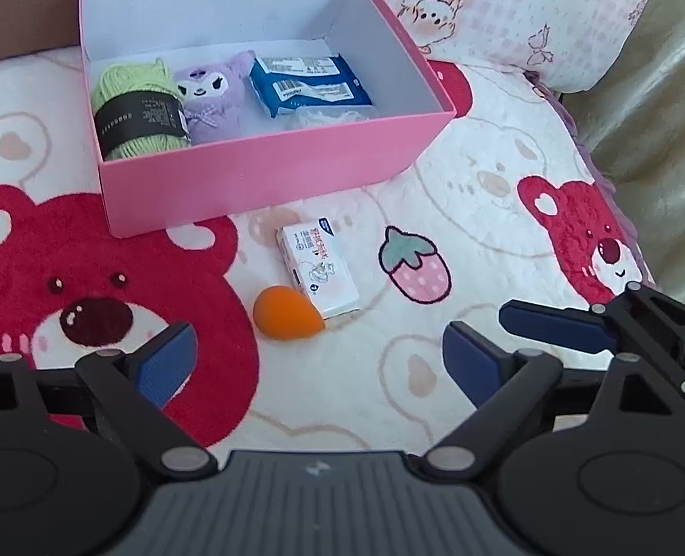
[request] I want to know how far the surface at <158, 285> is from the camera. A rough figure will do.
[reply] approx. 32 centimeters
[request] Say the depth of the surface at <359, 286>. A rough figure will do.
[reply] approx. 39 centimeters
[request] Depth to the surface at <306, 330>, please. A rough figure will do.
[reply] approx. 33 centimeters
[request] Let me know the depth of the surface at <245, 98>. A rough figure will do.
[reply] approx. 40 centimeters
